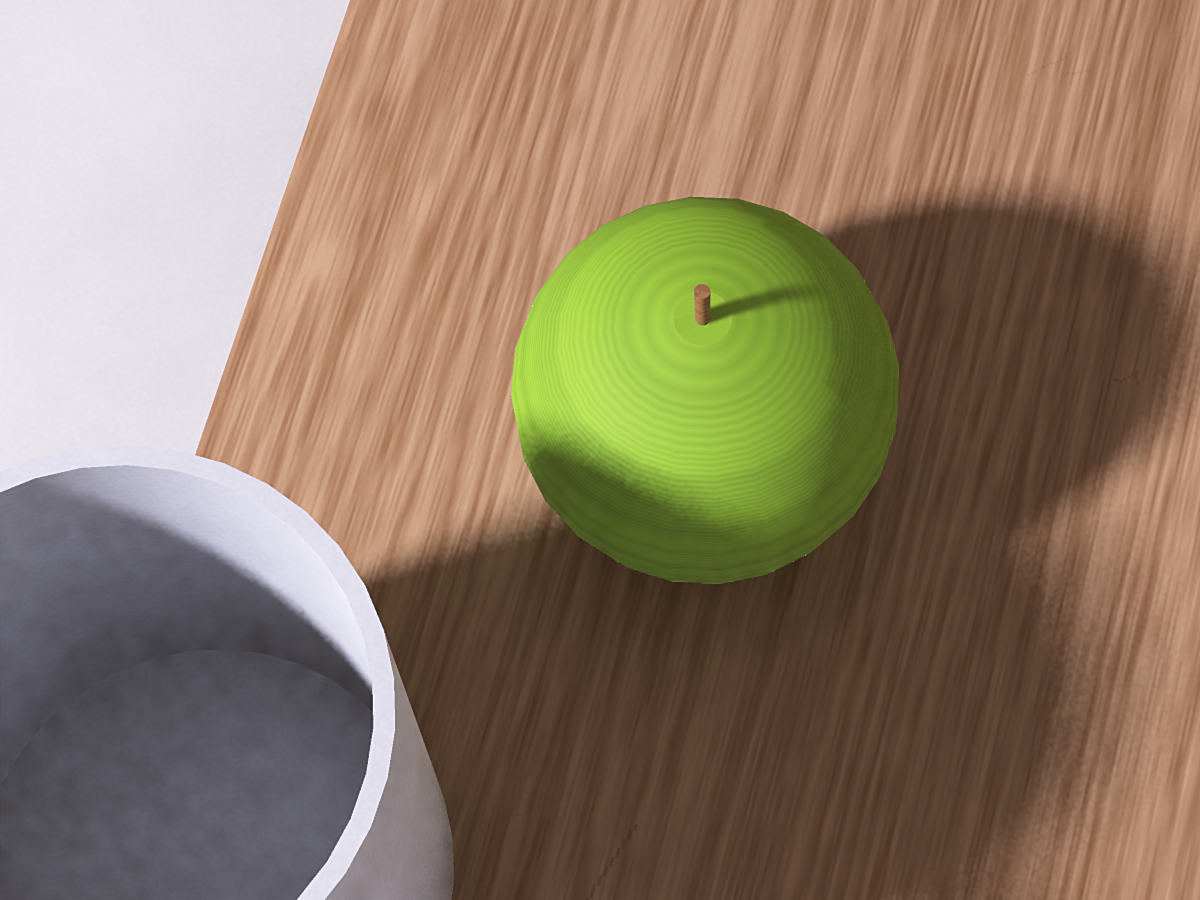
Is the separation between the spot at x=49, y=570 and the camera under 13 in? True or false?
false

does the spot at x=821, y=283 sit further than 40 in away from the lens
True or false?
false

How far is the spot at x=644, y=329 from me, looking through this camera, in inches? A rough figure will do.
I'd say 19 in.

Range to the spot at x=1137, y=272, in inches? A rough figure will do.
Maybe 21 in.

